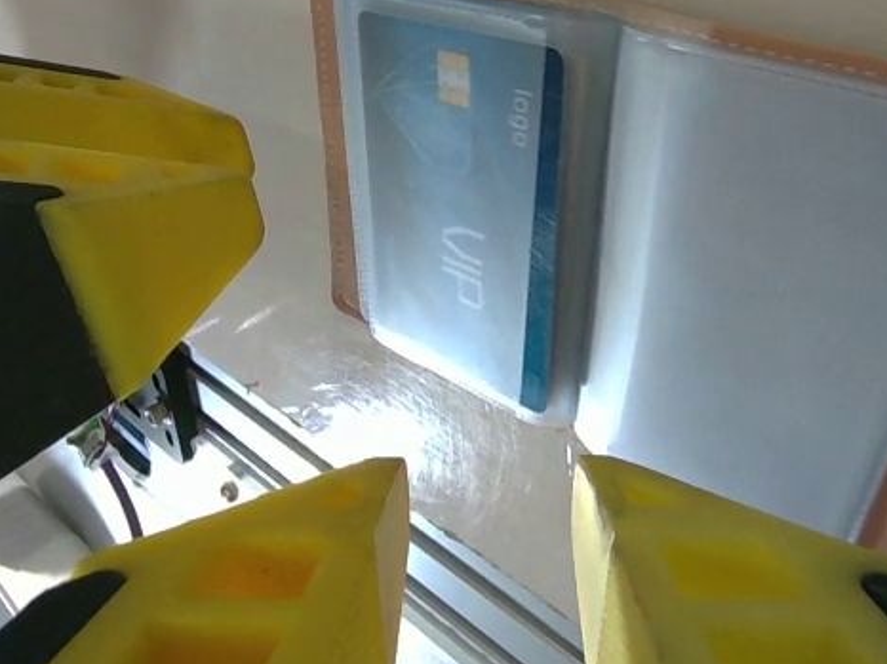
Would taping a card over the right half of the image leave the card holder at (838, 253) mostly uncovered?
no
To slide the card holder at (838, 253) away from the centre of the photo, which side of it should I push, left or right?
left
